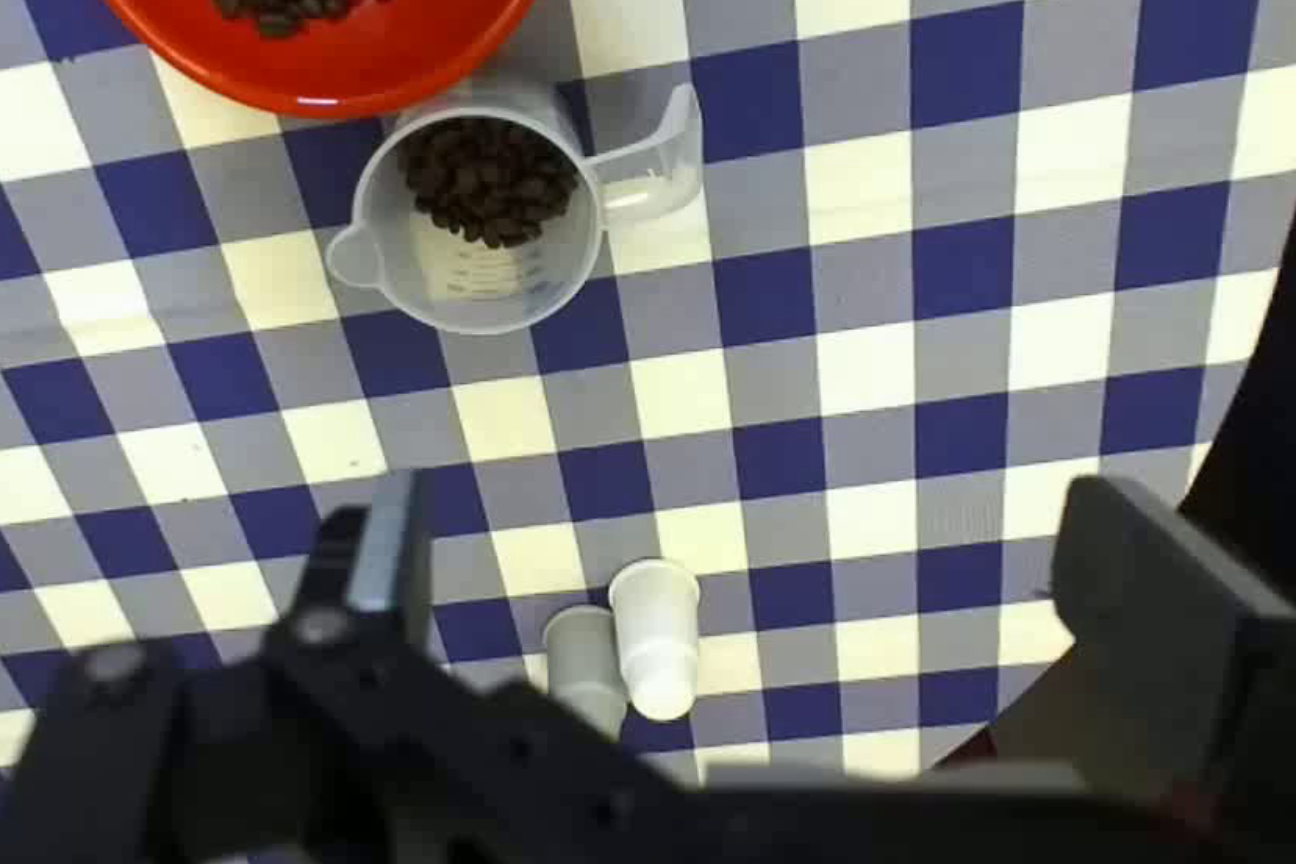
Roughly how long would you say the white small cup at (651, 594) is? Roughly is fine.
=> 3 in
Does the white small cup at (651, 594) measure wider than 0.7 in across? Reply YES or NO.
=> YES
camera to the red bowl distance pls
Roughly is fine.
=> 16 in
